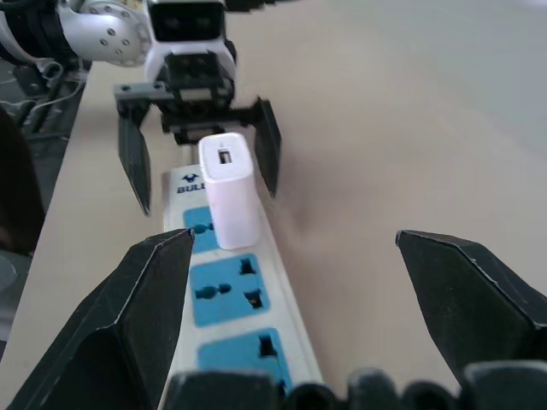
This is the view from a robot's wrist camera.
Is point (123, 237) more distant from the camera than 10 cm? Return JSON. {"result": true}
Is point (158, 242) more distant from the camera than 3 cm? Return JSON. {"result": true}
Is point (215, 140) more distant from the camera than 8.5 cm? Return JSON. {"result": true}
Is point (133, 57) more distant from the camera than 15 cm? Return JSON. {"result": true}
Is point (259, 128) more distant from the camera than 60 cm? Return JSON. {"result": false}
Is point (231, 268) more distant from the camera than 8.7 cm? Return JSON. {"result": true}
